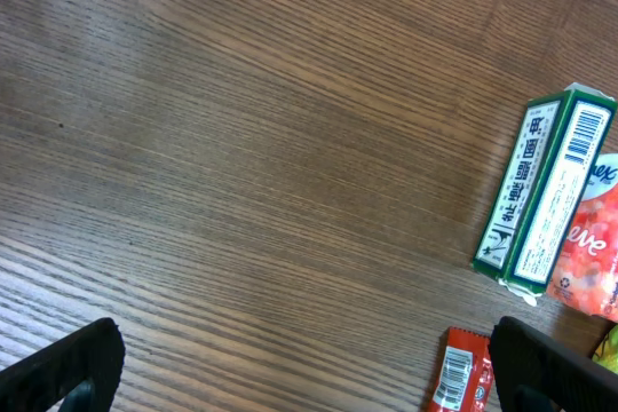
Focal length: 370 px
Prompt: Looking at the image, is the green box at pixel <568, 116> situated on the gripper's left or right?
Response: Right

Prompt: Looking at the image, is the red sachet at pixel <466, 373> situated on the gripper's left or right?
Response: Right

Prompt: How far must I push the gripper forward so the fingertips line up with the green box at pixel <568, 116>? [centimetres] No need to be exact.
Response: About 10 cm

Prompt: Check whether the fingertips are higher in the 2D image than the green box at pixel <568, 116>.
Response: No

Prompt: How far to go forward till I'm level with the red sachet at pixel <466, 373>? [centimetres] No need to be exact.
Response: About 7 cm

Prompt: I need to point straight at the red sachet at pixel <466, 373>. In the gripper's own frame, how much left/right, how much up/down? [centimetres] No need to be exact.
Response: 9 cm right, then 10 cm down

